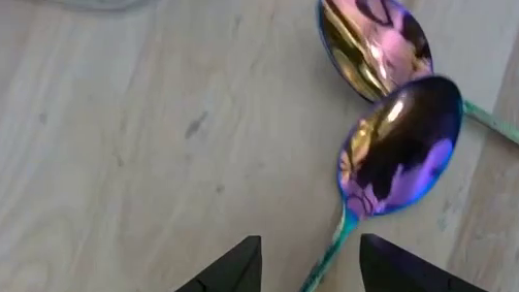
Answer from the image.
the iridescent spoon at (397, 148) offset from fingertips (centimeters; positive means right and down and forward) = (2.9, -3.0, 1.0)
